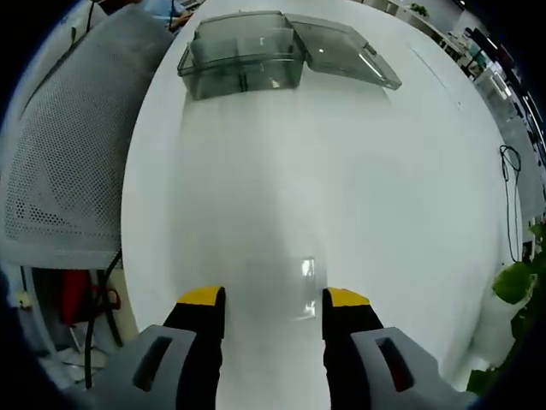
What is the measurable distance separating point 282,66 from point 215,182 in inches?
4.59

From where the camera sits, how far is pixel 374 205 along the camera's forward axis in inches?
5.22

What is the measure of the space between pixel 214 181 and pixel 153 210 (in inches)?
2.38

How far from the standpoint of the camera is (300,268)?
4.83 inches

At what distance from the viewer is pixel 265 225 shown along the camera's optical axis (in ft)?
0.423

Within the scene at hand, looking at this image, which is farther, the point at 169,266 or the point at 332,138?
the point at 332,138

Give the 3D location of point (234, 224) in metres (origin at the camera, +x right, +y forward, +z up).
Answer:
(-0.028, 0.129, -0.014)

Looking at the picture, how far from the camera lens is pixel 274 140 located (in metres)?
0.144

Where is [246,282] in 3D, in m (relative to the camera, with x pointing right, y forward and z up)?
(-0.019, 0.120, -0.056)

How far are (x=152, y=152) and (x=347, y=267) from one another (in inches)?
7.84

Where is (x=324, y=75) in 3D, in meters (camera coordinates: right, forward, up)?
(0.060, 0.165, 0.150)

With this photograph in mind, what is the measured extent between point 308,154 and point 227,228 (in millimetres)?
86

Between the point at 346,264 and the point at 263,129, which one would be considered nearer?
the point at 346,264

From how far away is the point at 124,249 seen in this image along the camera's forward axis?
0.122m

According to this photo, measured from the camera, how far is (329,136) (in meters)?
0.145

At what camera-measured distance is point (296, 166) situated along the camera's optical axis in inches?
5.47

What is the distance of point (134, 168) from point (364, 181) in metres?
0.214

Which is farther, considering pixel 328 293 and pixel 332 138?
pixel 332 138

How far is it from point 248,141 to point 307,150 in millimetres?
49

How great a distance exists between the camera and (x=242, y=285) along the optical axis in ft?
0.392

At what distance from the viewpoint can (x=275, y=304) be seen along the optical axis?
0.383 ft
